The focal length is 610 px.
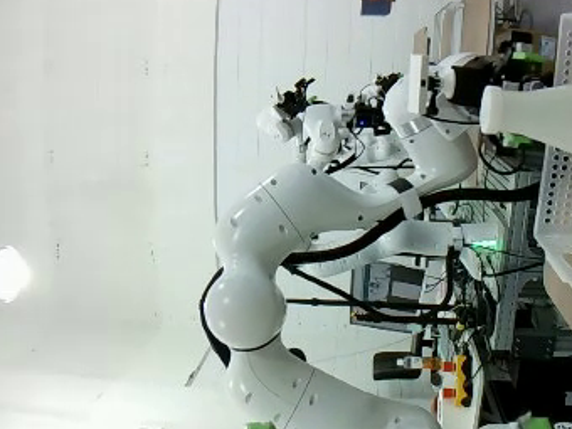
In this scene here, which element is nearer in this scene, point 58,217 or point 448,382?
point 448,382

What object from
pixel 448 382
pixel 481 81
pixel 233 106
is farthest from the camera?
pixel 233 106

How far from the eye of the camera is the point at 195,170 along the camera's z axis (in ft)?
14.741

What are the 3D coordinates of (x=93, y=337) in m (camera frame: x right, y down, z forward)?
(-1.598, 0.961, 4.735)

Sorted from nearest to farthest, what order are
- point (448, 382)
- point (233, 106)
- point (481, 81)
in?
point (481, 81) < point (448, 382) < point (233, 106)

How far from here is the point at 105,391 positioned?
4.100 metres

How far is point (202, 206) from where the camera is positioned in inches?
180.65

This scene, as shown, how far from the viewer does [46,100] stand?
434.1 cm

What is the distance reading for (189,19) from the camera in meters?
4.155

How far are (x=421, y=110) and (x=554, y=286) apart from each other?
1.198 feet

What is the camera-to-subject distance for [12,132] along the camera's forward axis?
438.5 cm

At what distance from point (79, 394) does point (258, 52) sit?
269.3 cm

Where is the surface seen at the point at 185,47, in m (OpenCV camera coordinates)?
(-0.736, -1.193, 4.218)

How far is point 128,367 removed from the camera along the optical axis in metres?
4.393

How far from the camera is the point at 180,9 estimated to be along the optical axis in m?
4.138

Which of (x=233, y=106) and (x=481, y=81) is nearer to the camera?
(x=481, y=81)

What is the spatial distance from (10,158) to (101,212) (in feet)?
2.842

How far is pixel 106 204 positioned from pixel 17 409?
1.671m

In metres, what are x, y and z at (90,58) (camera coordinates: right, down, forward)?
(-1.467, -1.167, 4.257)

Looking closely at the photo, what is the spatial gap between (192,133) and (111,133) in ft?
2.037

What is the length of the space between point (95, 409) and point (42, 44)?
2654 millimetres

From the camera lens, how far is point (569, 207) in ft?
2.370
